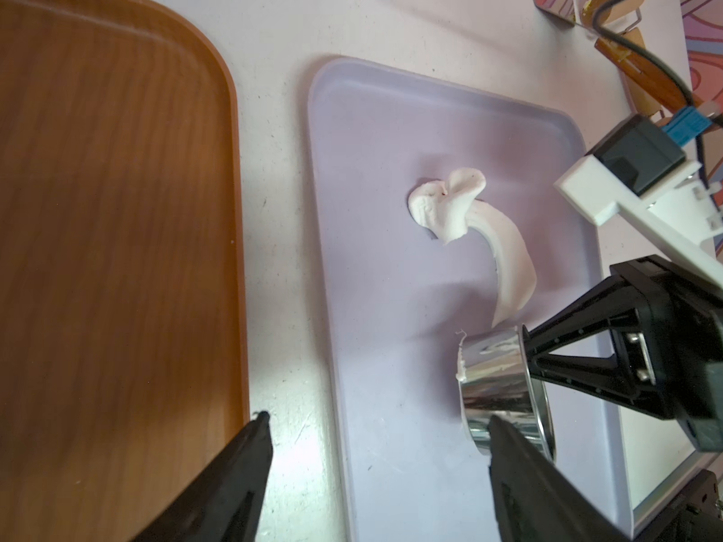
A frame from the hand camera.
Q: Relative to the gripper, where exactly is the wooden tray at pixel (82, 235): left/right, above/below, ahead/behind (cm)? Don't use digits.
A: Left twelve centimetres, then up four centimetres, then forward five centimetres
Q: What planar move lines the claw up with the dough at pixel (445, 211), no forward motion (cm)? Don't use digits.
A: Right four centimetres, then up three centimetres
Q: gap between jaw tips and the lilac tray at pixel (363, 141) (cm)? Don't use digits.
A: Fifteen centimetres
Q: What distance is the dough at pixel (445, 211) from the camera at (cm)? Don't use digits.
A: Nineteen centimetres
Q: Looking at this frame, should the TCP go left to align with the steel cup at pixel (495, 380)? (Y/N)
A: N
